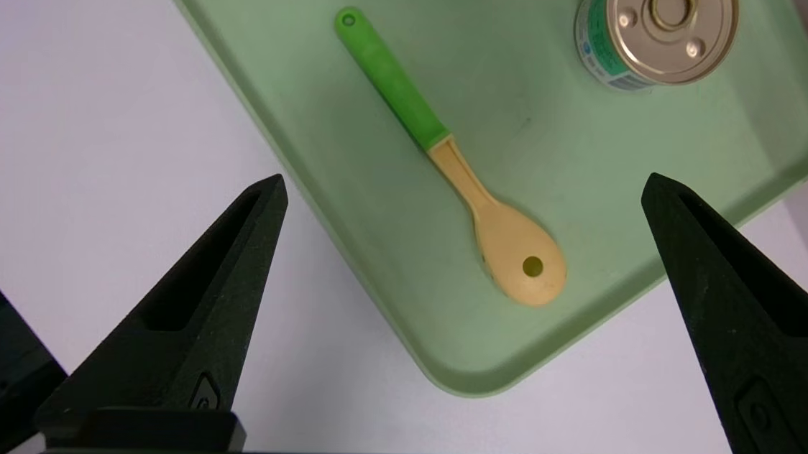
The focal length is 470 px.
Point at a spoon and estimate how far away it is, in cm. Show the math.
Pixel: (455, 163)
Opposite edges: (334, 23), (554, 298)
Apparent size = sqrt((554 - 334)^2 + (298 - 23)^2) = 352 px
Real size: about 16.8 cm
Distance from the camera = focal length * real size / apparent size = 470 * 16.8 / 352 = 22.4 cm
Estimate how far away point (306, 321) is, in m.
0.23
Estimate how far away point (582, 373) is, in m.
0.26
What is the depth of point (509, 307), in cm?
24.5
